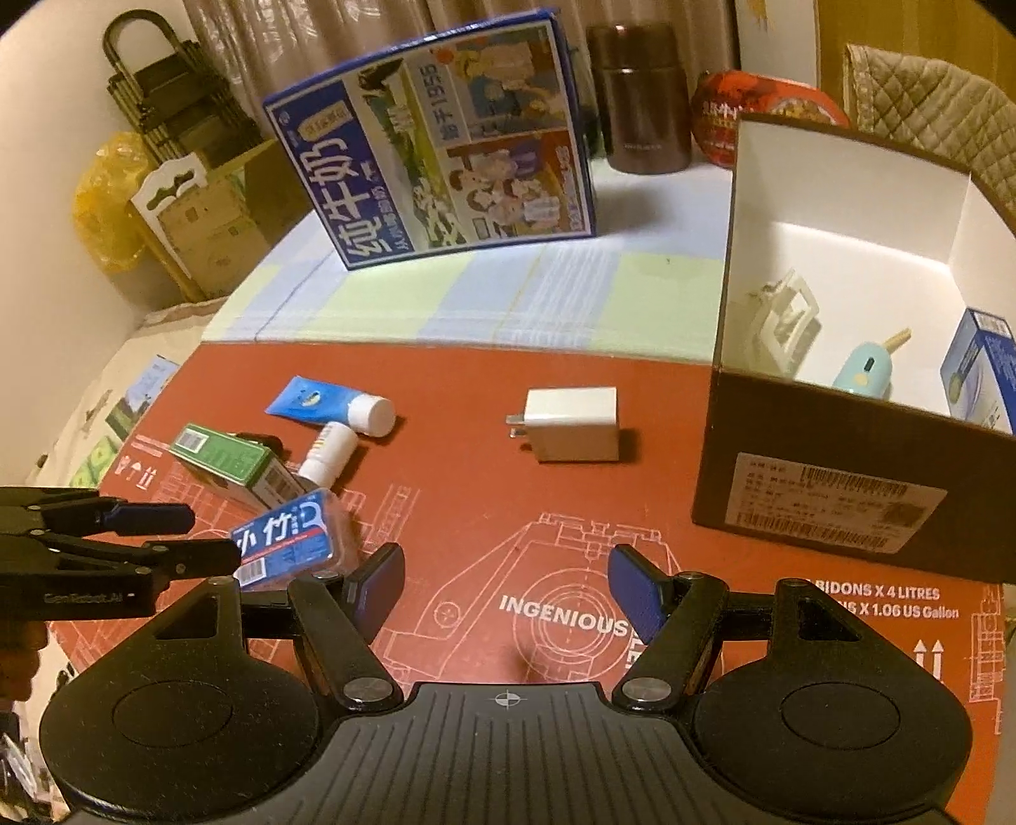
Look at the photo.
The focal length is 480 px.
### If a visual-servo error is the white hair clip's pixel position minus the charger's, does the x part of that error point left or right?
right

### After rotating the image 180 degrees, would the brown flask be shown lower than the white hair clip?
yes

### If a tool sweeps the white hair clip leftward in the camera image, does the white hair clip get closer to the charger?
yes

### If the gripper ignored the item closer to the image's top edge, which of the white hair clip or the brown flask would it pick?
the white hair clip

